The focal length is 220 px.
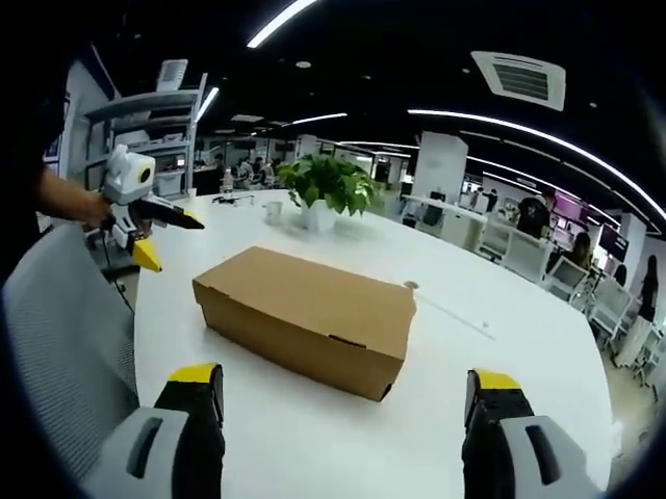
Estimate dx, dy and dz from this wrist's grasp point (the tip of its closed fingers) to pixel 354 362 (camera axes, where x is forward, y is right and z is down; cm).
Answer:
(9.0, 0.1, 4.6)

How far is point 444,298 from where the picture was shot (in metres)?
0.498

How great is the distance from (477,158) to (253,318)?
6.908 metres

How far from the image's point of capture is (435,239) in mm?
1010

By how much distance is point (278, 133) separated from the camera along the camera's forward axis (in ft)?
18.200

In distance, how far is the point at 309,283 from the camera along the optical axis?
30.4cm

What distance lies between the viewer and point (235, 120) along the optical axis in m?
4.592

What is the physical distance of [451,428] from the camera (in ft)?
0.643

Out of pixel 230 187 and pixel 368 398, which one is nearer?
pixel 368 398

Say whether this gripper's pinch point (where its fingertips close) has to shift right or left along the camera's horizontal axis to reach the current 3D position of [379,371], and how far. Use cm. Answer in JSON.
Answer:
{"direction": "right", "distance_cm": 2.7}

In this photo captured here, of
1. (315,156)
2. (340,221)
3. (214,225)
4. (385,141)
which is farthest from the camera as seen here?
(385,141)

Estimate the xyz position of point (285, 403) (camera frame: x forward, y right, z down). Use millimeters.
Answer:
(218, -68, 163)

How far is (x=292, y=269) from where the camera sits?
33.4 cm

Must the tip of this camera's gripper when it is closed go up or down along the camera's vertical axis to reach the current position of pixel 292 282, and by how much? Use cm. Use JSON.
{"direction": "up", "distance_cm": 3.4}

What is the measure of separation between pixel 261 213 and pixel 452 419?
3.452 ft

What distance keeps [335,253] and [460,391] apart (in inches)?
19.93

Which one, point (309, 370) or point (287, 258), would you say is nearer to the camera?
point (309, 370)

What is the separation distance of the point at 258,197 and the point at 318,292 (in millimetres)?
1383

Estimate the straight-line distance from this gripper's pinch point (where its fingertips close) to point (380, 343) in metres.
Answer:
0.093

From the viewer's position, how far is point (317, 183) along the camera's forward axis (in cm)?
70.1

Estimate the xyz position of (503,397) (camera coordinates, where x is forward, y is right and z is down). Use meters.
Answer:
(0.062, 0.068, 0.056)

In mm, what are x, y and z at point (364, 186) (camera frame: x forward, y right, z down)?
(760, 79, -291)

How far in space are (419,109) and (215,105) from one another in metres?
4.628

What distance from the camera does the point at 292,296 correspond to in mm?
269

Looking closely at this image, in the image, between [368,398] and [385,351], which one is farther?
[368,398]

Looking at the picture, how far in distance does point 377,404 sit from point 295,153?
6.738m

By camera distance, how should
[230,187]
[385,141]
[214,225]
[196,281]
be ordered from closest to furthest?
[196,281] → [214,225] → [230,187] → [385,141]
